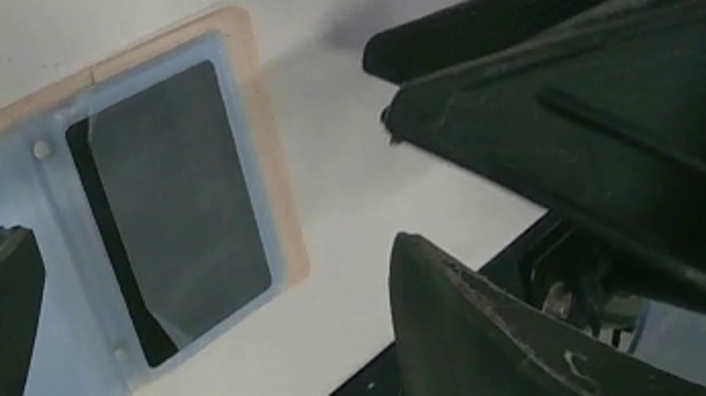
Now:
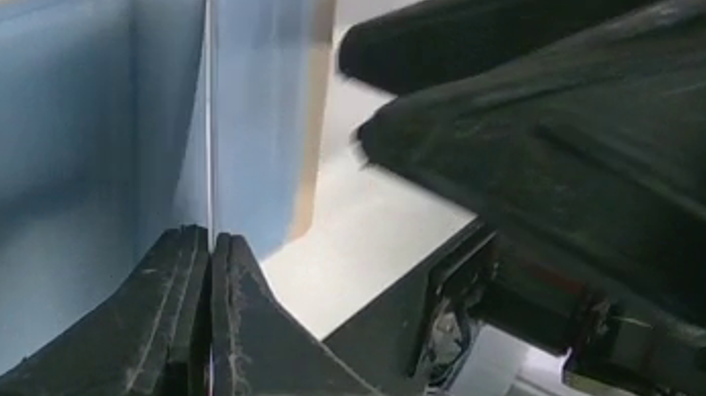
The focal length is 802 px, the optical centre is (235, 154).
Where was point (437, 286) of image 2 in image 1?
[530, 272]
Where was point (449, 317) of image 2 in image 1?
[568, 298]
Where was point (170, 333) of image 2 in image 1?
on the gripper
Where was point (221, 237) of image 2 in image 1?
on the gripper
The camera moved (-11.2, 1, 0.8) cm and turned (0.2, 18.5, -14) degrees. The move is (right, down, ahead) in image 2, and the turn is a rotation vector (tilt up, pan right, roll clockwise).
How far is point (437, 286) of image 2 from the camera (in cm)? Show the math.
In image 1: (530, 272)
Lens distortion: small
Without the rotation = (530, 272) rotated by (-0.2, -18.5, 14) degrees = (226, 302)
Parallax in x = 226 - 437 = -211 px
Pixels from centre = 226 - 235 = -9 px
Depth = (focal length * move right - pixels from centre * move ahead) / parallax = (802 * (-11.2) - (-9) * 0.8) / (-211) = (-8982.4 - (-7.2)) / (-211) = -8975.2 / (-211) = 42.5 cm
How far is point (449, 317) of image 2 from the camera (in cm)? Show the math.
In image 1: (568, 298)
Lens distortion: small
Without the rotation = (568, 298) rotated by (-0.2, -18.5, 14) degrees = (253, 332)
Parallax in x = 253 - 449 = -196 px
Pixels from centre = 253 - 235 = 18 px
Depth = (focal length * move right - pixels from centre * move ahead) / parallax = (802 * (-11.2) - 18 * 0.8) / (-196) = (-8982.4 - 14.4) / (-196) = -8996.8 / (-196) = 45.9 cm
